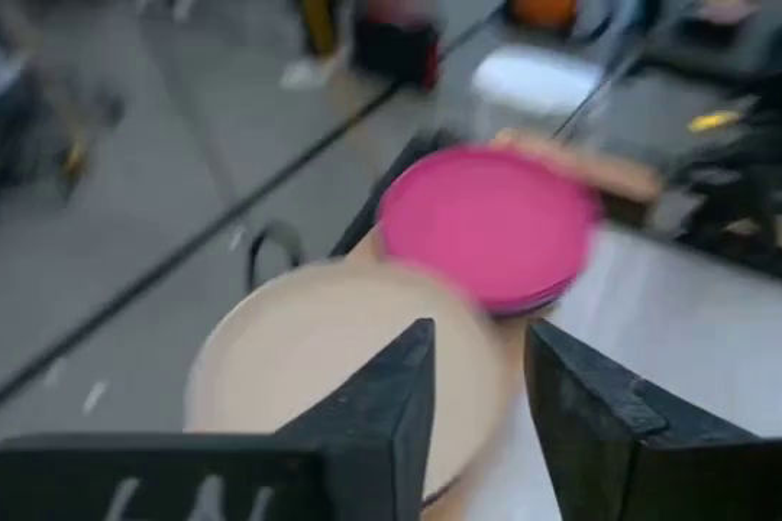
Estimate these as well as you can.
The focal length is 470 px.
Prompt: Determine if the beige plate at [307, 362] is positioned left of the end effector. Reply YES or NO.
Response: YES

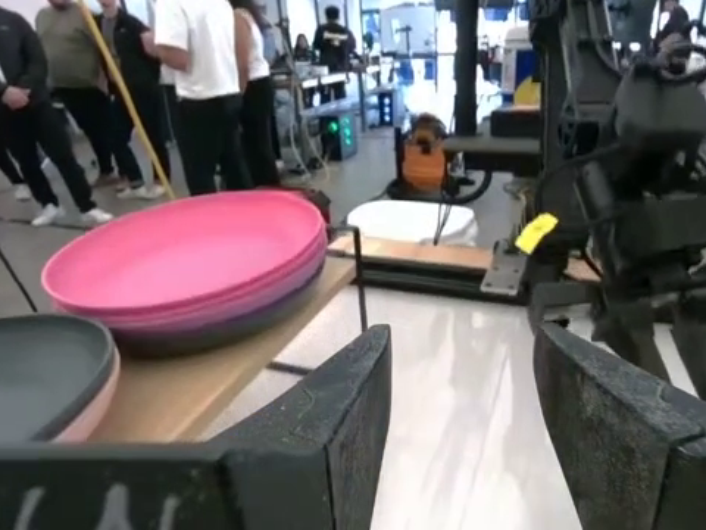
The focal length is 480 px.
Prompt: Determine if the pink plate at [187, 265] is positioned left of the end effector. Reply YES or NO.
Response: YES

